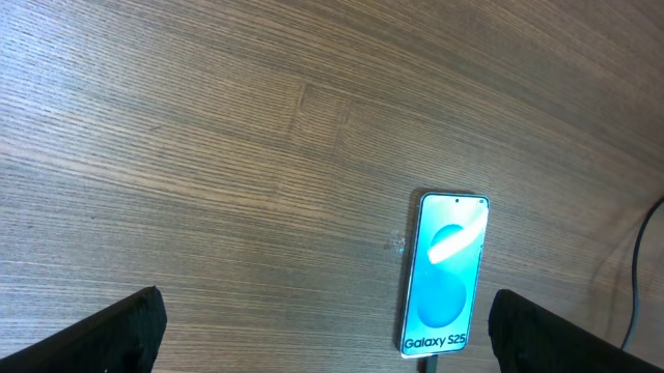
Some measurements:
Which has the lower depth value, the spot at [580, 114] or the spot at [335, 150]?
spot at [335, 150]
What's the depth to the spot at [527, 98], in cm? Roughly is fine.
31
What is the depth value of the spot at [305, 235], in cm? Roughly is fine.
25
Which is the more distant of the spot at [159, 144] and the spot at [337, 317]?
spot at [337, 317]
